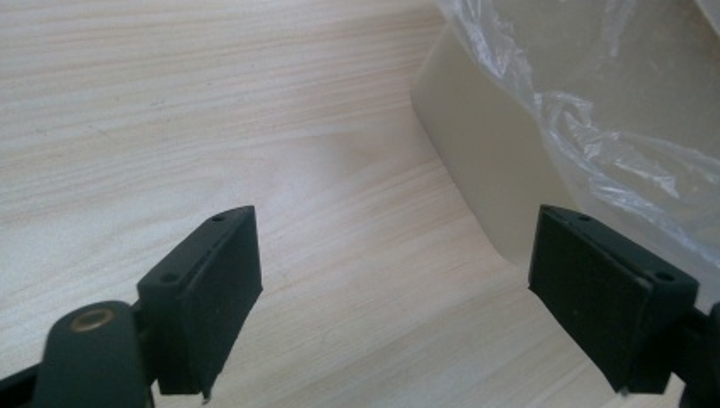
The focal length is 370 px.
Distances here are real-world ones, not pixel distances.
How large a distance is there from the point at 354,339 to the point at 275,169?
0.310ft

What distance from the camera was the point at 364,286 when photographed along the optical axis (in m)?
0.19

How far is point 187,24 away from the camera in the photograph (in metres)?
0.20

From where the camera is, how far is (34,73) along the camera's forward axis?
173 mm

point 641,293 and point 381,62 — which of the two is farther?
point 381,62

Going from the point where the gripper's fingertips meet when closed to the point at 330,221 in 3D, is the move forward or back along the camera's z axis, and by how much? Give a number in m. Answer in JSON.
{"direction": "forward", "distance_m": 0.079}

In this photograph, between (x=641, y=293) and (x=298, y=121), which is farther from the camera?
(x=298, y=121)

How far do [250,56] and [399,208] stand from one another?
11.9 cm

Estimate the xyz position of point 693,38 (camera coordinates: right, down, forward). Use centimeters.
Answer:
(8.7, -4.3, 9.6)

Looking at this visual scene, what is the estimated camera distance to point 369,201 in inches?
7.97

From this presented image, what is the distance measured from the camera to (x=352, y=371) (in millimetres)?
176

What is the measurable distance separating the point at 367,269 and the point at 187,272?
0.13 meters

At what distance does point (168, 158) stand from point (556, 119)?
0.553 ft

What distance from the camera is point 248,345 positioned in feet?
0.55

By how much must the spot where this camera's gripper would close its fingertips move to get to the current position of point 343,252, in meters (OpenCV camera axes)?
(-0.018, 0.017, 0.077)

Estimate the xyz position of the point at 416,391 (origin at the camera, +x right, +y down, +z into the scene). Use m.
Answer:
(0.028, 0.093, 0.181)

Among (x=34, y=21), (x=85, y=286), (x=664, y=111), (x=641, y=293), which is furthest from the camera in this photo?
(x=34, y=21)

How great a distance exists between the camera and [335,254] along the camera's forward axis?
0.19 meters

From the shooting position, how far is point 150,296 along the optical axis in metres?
0.06

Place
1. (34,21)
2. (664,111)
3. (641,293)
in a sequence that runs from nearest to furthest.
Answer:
1. (641,293)
2. (664,111)
3. (34,21)

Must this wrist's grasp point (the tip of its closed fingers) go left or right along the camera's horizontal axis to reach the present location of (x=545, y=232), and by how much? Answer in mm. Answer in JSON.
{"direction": "right", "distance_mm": 36}

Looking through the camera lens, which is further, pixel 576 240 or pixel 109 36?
pixel 109 36

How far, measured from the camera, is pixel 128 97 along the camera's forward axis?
18.2cm

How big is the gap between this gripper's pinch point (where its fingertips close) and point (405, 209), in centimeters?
9.5

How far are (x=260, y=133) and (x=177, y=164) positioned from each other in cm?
4.4

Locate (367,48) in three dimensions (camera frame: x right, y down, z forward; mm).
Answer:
(5, -98, 231)

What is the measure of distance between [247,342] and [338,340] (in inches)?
1.68
